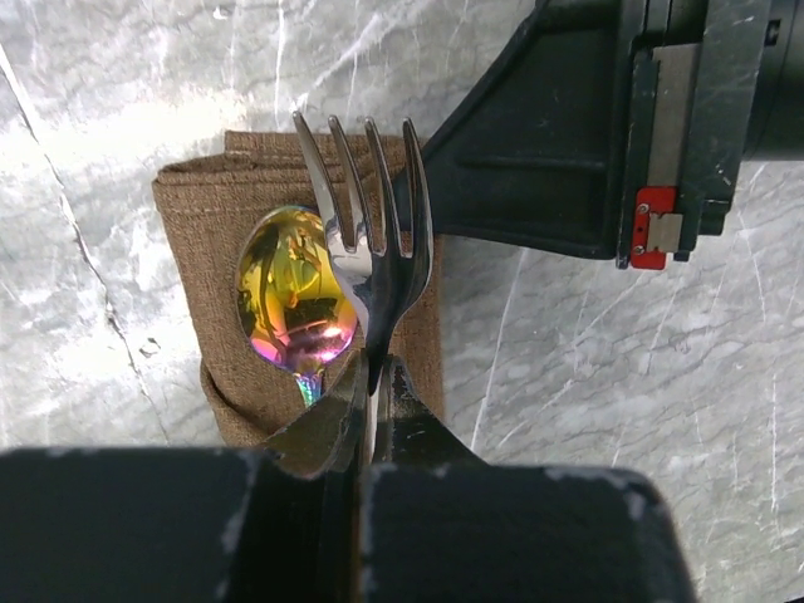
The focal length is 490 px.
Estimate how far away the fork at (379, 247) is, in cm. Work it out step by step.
True size ≈ 2.9 cm
Endpoints: (331, 260), (432, 234)
Size in the image = √((432 - 331)² + (260 - 234)²) = 104 px
Distance from the camera = focal length × true size / size in the image = 490 × 2.9 / 104 = 13.7 cm
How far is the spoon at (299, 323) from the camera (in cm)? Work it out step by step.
True size ≈ 6.2 cm
Endpoints: (261, 221), (322, 382)
Size in the image = √((322 - 261)² + (382 - 221)²) = 172 px
Distance from the camera = focal length × true size / size in the image = 490 × 6.2 / 172 = 17.7 cm
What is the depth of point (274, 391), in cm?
19.6
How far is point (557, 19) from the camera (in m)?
0.120
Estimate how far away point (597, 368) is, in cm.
22.4
